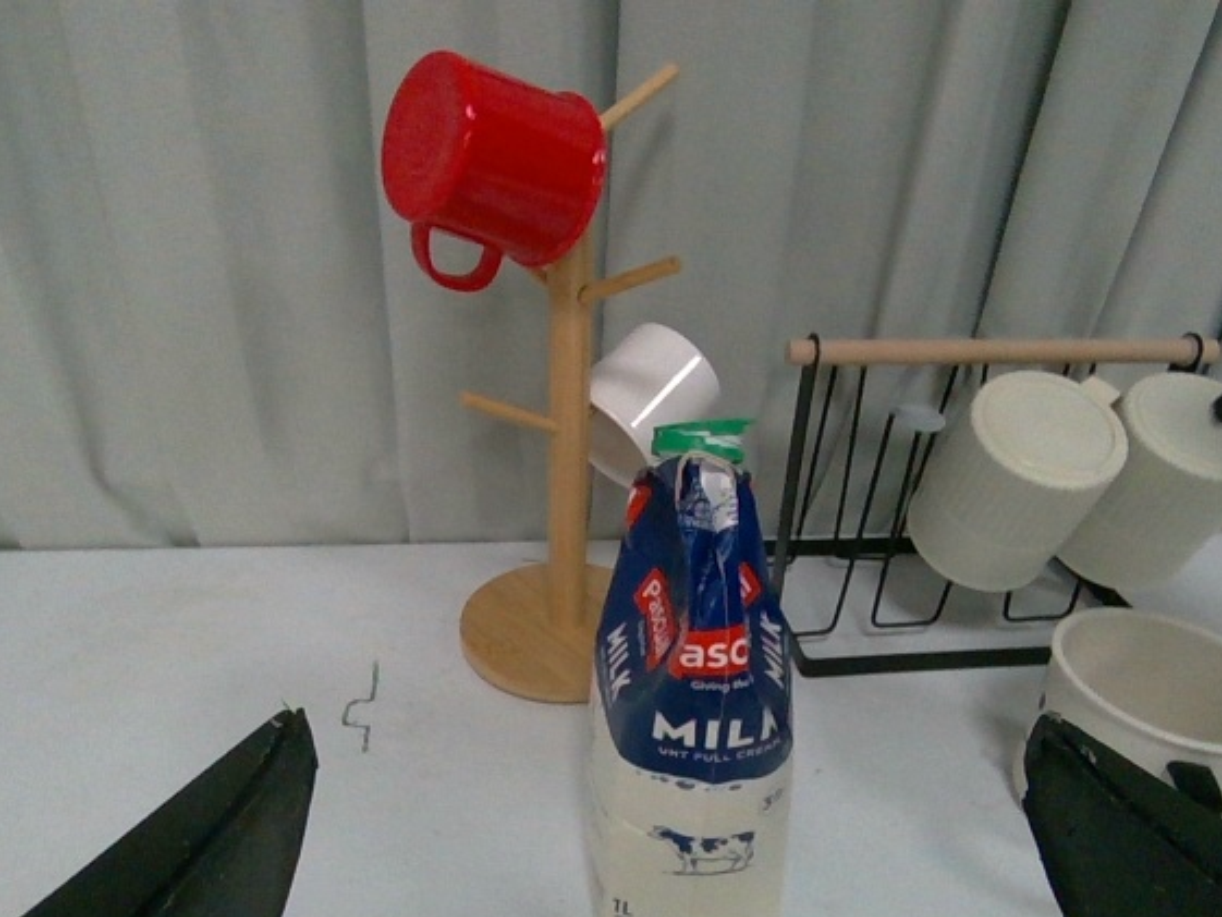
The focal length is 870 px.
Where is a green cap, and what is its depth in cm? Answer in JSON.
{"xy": [717, 436], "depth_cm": 27.8}
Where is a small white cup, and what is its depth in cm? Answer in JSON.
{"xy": [1013, 478], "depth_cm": 40.5}
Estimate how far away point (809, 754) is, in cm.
44.6
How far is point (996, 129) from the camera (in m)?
0.47
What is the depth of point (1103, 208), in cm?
49.1
